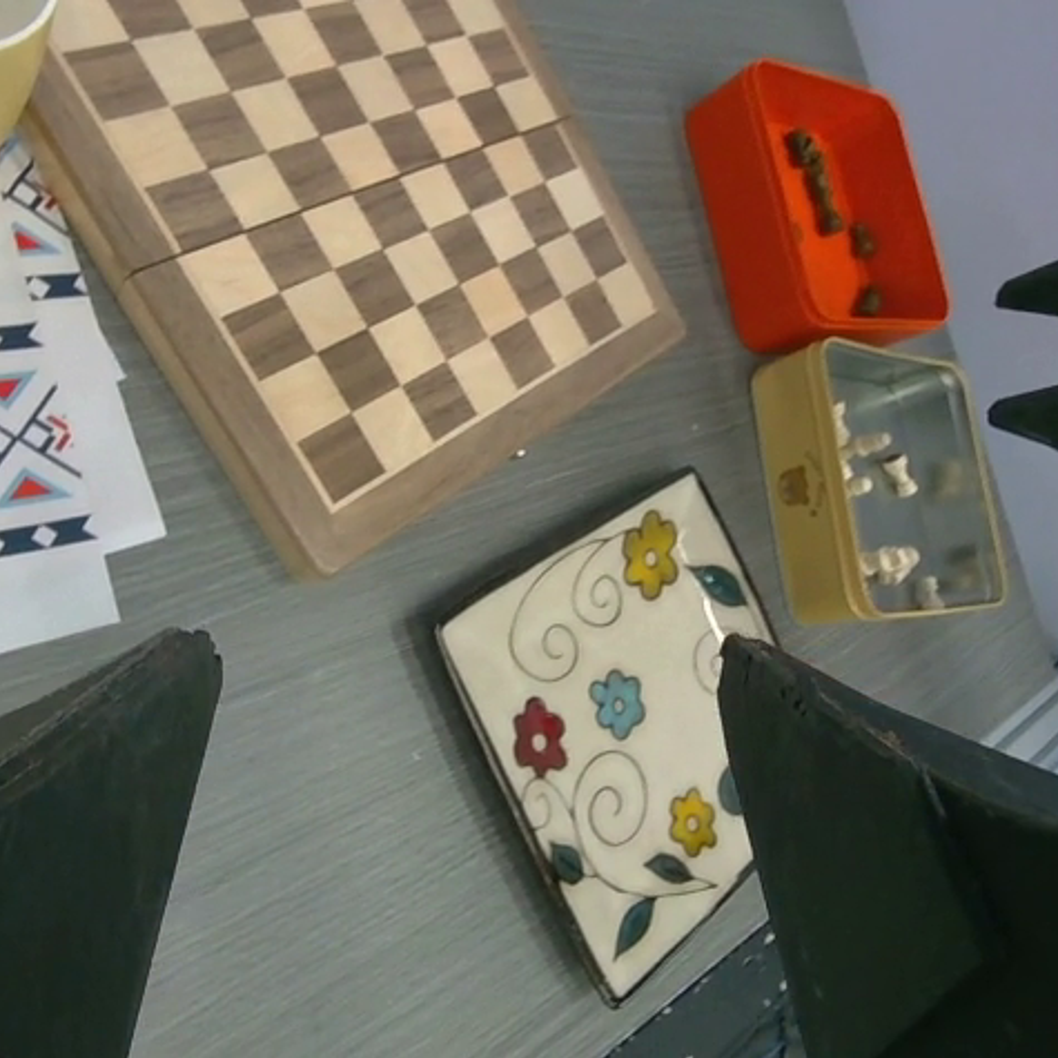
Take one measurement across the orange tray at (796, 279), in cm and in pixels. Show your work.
Actual size ≈ 19.4 cm
Opposite edges: (779, 63), (848, 337)
Size in the image = √((848 - 779)² + (337 - 63)²) = 283 px
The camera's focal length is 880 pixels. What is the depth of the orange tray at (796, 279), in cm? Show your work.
Depth = focal length · actual size / size in the image = 880 · 19.4 / 283 = 60.3 cm
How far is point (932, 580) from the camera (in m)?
0.650
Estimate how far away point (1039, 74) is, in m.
0.709
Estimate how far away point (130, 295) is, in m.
0.346
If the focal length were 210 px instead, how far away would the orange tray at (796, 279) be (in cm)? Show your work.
Depth = focal length · actual size / size in the image = 210 · 19.4 / 283 = 14.4 cm
